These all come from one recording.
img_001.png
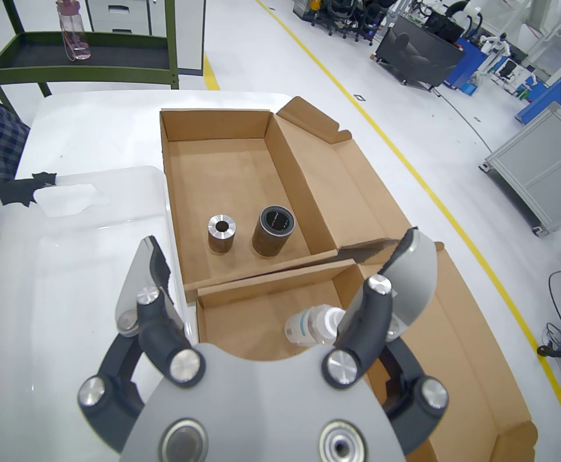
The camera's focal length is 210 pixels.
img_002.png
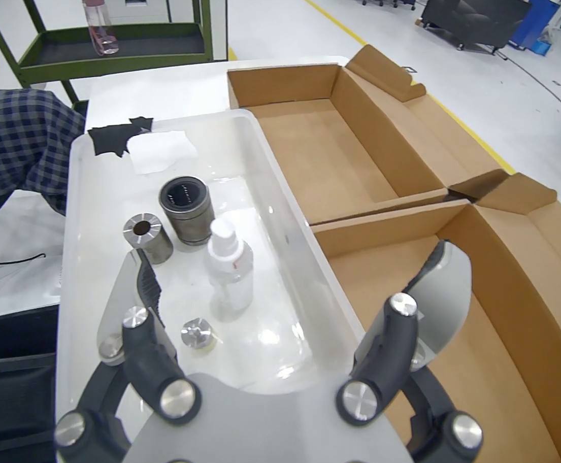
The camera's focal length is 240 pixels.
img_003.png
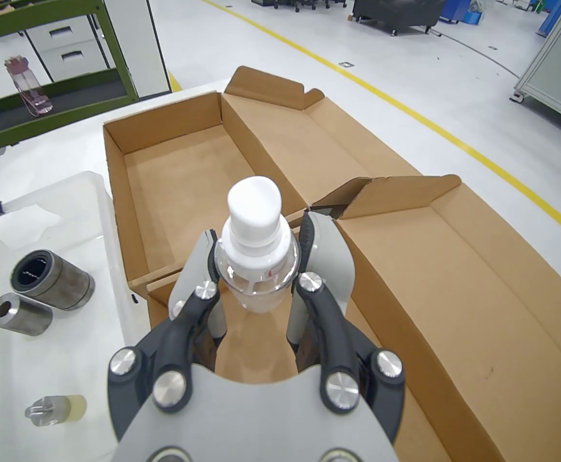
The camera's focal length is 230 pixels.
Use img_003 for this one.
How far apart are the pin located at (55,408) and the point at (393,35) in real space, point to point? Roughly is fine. Roughly 4137 mm.
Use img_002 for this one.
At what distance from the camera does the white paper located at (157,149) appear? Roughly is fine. Roughly 284 mm.
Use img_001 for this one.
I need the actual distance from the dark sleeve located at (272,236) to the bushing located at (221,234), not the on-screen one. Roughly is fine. Roughly 69 mm.
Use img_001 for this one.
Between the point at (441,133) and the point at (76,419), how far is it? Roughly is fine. Roughly 3378 mm.
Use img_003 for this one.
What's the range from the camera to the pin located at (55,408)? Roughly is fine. Roughly 175 mm.
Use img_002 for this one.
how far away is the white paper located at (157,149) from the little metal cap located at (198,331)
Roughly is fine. Roughly 213 mm.
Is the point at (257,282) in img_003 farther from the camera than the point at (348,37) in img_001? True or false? False.
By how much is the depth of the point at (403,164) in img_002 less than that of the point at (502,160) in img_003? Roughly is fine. 1141 mm.
